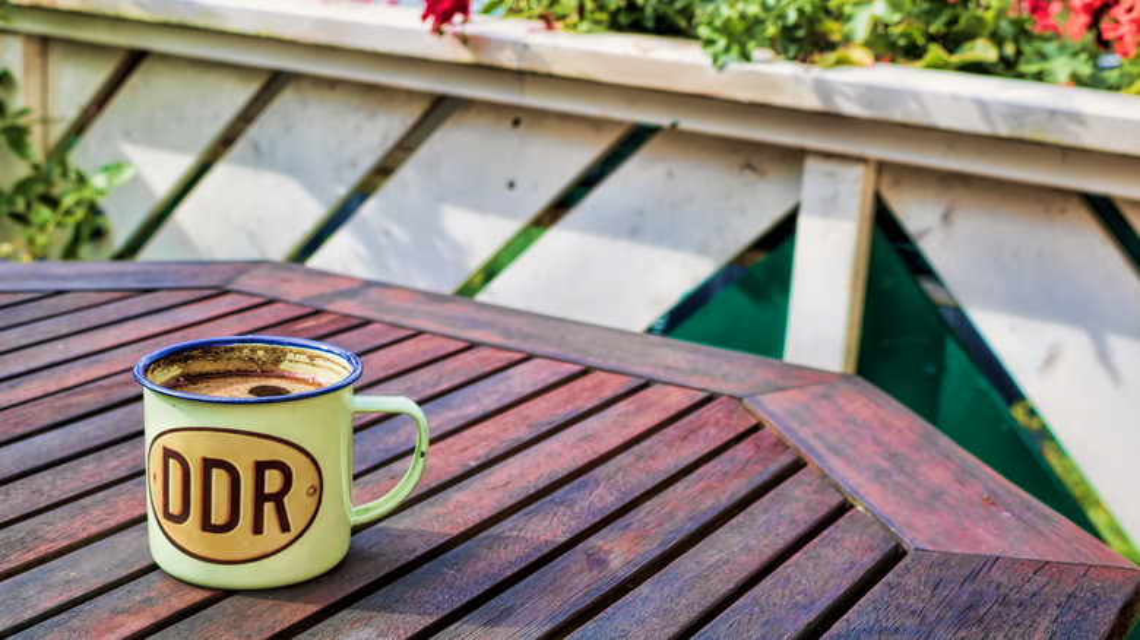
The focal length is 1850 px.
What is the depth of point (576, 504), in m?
0.761
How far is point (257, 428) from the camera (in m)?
0.681
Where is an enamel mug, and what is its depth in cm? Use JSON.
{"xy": [257, 462], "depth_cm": 68.2}
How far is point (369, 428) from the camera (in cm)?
81.6
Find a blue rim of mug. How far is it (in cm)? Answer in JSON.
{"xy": [247, 339], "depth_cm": 72.0}
